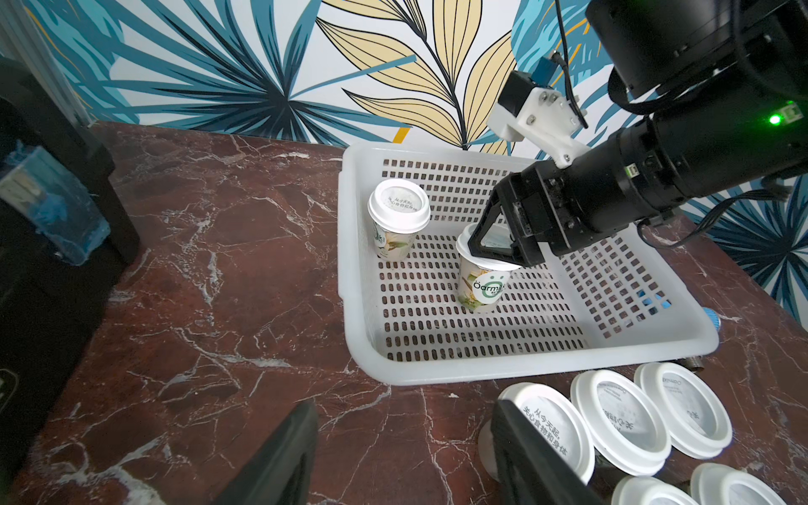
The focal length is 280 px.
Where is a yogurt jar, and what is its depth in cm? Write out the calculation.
Location: (400, 200)
Edge pixels: (373, 222), (429, 215)
Size in pixels = √((429 − 373)² + (222 − 215)²) = 56 px
Physical size ≈ 6.3 cm
Distance = focal length × physical size / size in pixels = 280 × 6.3 / 56 = 31.5 cm
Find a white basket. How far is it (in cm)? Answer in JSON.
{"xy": [570, 320], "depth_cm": 36.8}
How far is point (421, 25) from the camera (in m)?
0.43
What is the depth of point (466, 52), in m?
0.47
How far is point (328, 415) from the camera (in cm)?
25.3
